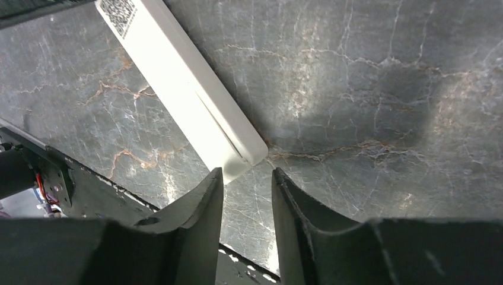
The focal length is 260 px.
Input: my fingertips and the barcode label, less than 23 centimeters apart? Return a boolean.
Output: True
